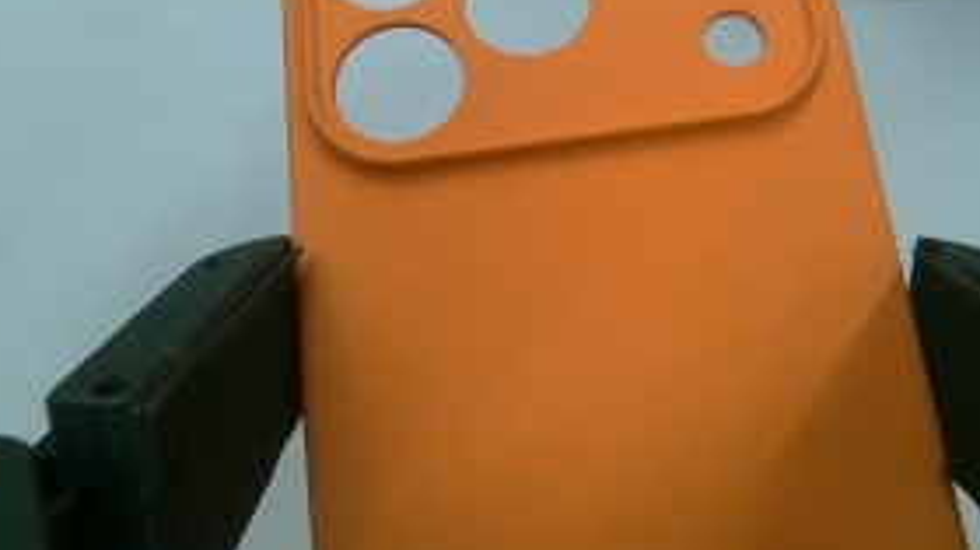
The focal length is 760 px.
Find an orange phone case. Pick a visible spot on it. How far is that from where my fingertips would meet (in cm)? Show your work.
Where the fingertips would meet: pixel (583, 285), depth ~ 11.4 cm
Orange phone case: pixel (628, 460), depth ~ 8.1 cm
Forward = object depth - fingertip depth = 8.1 - 11.4 = -3.3 cm
Right of the fingertips ~ 0.2 cm
Down from the fingertips ~ 1.7 cm
Straight-line distance = sqrt(forward**2 + right**2 + down**2) = sqrt((-3.3)**2 + 0.2**2 + 1.7**2) = 3.7 cm
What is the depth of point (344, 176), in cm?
9.0
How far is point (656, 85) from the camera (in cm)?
9.0
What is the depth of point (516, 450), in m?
0.082
